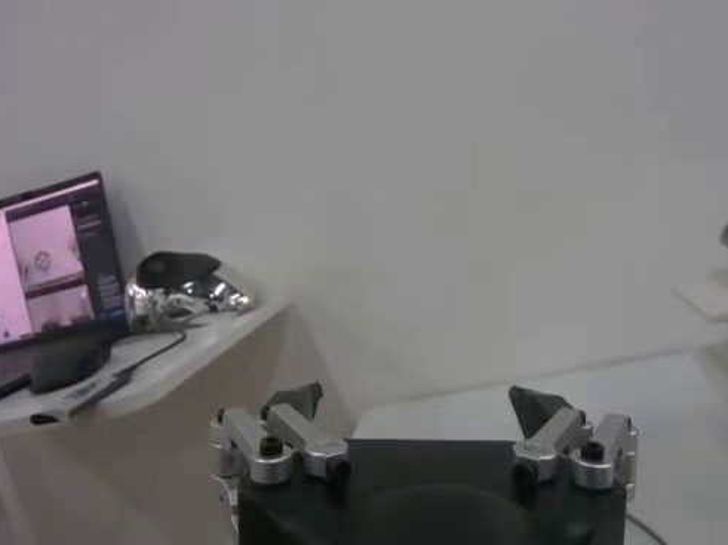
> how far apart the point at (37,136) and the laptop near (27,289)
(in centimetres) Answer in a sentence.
They're about 25.1 centimeters apart.
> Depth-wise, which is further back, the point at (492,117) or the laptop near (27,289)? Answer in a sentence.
That would be the laptop near (27,289).
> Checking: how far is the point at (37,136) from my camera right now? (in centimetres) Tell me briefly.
Roughly 83.4 centimeters from the viewpoint.
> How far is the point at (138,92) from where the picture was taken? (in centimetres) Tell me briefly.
Depth: 77.2 centimeters.
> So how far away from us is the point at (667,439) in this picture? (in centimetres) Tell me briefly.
Looks like 47.4 centimeters.
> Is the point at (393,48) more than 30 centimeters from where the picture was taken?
yes
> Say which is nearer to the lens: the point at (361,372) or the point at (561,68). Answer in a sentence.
It looks like the point at (561,68) is nearer.
